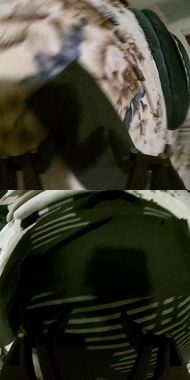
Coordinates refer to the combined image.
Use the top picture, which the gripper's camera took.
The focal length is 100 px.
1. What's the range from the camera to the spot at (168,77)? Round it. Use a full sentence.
The z-distance from the camera to the spot at (168,77) is 0.48 m.
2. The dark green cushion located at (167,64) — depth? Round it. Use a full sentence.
The depth of the dark green cushion located at (167,64) is 0.47 m.
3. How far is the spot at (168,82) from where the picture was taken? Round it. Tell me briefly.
The spot at (168,82) is at a depth of 0.48 m.
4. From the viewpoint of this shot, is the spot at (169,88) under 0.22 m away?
no
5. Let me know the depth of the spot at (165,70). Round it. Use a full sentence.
The image puts the spot at (165,70) at a depth of 0.48 m.
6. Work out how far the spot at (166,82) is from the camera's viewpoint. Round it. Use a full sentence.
The z-distance from the camera to the spot at (166,82) is 0.48 m.
